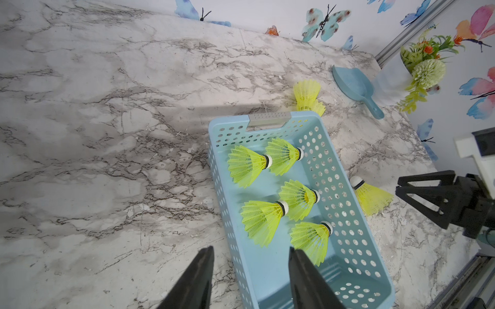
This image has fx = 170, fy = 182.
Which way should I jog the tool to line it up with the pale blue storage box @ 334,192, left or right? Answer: right
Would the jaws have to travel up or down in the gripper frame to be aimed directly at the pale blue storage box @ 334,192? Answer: down
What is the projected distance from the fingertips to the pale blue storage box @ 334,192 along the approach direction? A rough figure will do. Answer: roughly 0.19 m
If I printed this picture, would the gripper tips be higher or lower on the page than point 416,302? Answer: higher
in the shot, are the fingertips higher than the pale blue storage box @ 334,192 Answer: no
